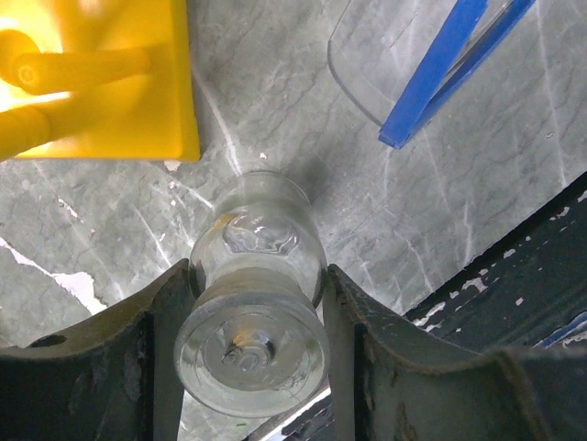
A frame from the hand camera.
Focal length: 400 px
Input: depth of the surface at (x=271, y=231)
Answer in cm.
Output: 12.7cm
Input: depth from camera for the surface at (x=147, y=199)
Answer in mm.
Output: 171mm
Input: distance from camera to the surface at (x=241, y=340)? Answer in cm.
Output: 10.0cm
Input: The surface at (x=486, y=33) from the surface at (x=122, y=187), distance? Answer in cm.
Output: 15.7cm
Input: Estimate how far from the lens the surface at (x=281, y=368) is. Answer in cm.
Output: 10.4cm
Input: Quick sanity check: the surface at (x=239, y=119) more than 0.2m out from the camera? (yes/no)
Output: No
